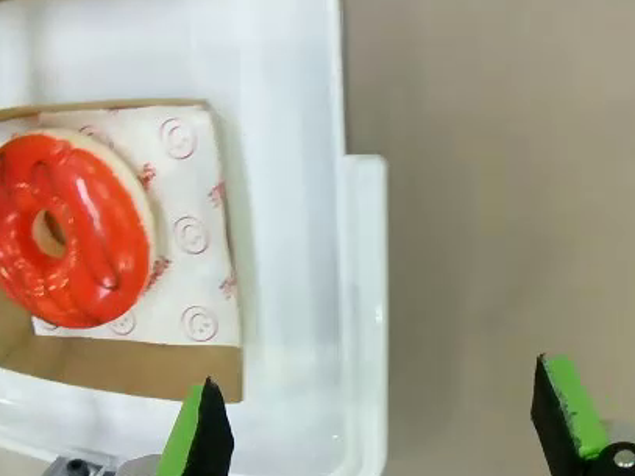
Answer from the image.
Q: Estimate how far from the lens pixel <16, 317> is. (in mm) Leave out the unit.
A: 268
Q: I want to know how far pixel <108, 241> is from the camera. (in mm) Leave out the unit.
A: 222
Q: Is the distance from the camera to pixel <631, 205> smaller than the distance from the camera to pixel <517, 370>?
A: yes
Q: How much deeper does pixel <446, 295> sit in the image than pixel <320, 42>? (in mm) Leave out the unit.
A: 36
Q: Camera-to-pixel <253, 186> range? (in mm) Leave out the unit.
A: 237
